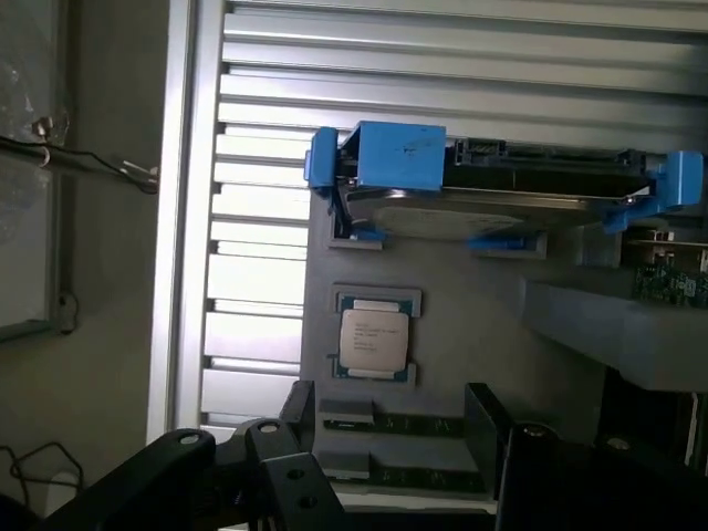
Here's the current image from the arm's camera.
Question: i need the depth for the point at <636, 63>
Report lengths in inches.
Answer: Approximately 11in

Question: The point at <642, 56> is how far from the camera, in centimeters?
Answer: Approximately 28cm

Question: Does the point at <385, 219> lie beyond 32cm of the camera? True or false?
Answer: False

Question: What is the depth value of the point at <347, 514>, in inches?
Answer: Approximately 3in

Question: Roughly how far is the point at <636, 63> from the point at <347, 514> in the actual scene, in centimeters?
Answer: Approximately 33cm

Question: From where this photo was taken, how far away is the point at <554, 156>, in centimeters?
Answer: Approximately 14cm

